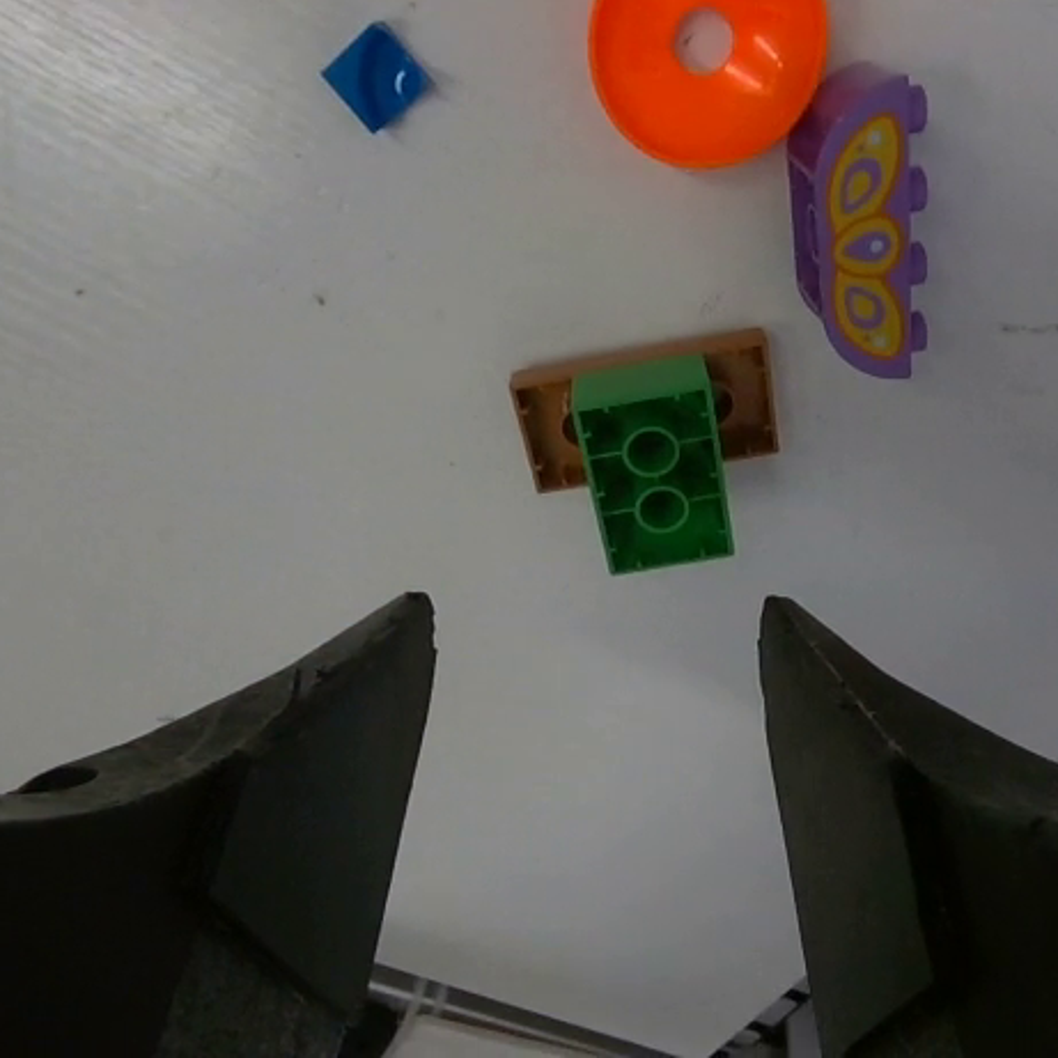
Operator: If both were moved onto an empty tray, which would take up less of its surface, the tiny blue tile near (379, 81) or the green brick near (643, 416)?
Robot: the tiny blue tile
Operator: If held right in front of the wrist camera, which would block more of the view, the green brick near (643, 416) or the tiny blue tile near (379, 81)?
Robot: the green brick
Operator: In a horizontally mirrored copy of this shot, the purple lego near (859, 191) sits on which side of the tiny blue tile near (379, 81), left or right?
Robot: left
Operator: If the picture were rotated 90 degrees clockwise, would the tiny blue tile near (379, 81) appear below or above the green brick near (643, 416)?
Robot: above
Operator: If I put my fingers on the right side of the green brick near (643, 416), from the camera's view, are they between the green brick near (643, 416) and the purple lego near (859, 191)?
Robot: yes
